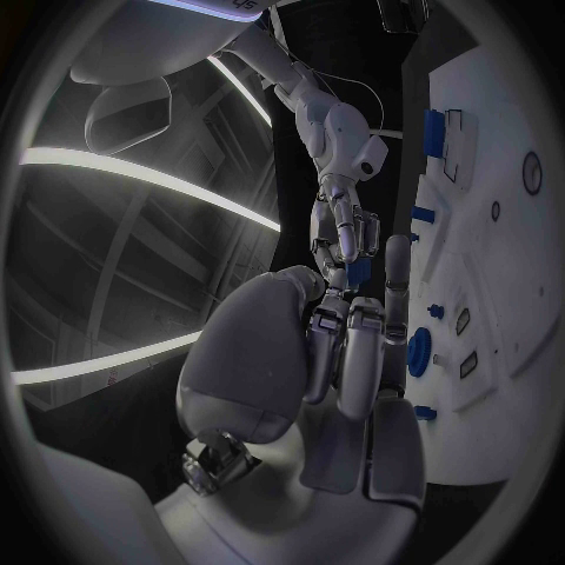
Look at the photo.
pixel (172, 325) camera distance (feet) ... 7.4
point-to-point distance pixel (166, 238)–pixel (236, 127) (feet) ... 5.7
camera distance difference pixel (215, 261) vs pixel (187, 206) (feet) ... 2.5
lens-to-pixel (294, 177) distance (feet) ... 4.3
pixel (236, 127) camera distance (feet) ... 6.8
